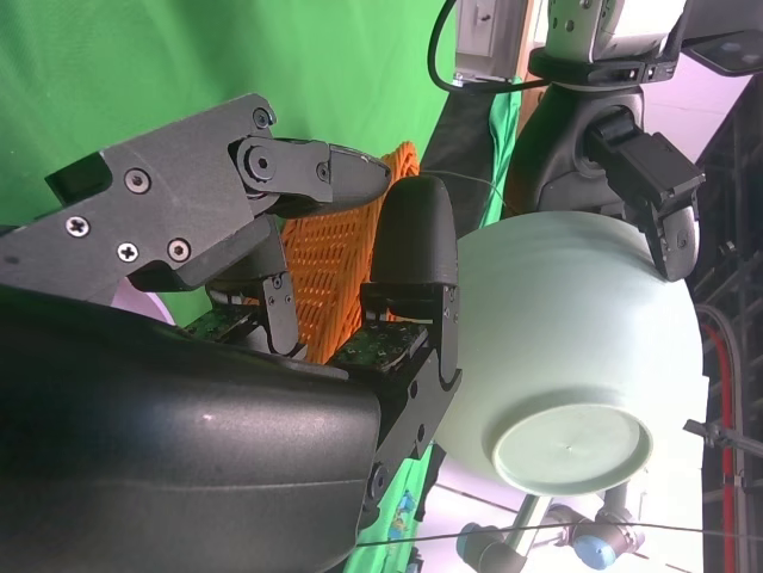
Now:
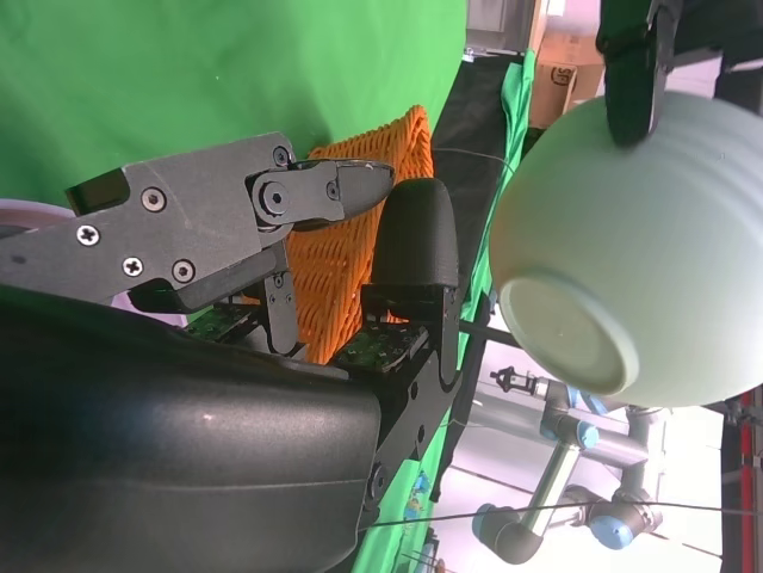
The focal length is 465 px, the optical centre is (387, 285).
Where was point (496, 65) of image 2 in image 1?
[484, 90]
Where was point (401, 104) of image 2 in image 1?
[391, 138]
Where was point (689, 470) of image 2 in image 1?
[671, 490]
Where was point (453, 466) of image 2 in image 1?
[438, 484]
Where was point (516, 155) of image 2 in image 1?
[503, 178]
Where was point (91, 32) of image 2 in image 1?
[102, 81]
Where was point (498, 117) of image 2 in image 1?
[486, 142]
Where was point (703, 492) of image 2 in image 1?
[684, 511]
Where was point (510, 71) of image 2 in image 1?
[498, 97]
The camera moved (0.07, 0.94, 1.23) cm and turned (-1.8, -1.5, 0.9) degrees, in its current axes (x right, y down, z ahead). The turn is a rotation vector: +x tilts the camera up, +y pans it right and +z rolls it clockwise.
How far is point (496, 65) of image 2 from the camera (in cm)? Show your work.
Match in image 1: (484, 90)
Lens distortion: small
With the camera's turn undone = (484, 90) rotated by (1.8, 1.5, -0.9) degrees = (495, 70)
Shift in y = 70 − 65 = 5 px, too small to triangulate
Estimated depth ≈ 114.2 cm
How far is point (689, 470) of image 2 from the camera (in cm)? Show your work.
Match in image 1: (671, 490)
Lens distortion: small
With the camera's turn undone = (671, 490) rotated by (1.8, 1.5, -0.9) degrees = (687, 471)
Shift in x = 687 − 689 = -2 px, too small to triangulate
Estimated depth ≈ 147.6 cm
